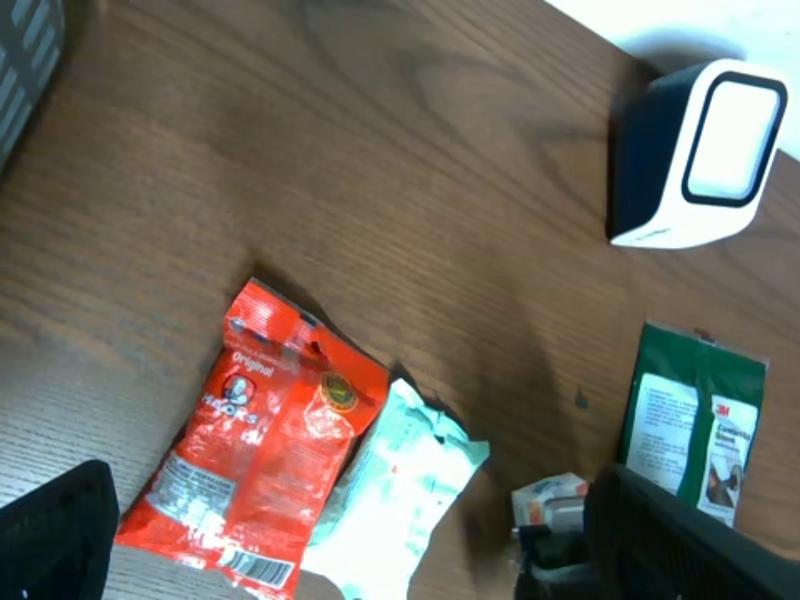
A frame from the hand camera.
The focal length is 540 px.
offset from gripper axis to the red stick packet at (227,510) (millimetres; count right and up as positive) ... -65, -162
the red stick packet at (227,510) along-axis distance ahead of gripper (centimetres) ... 14.5
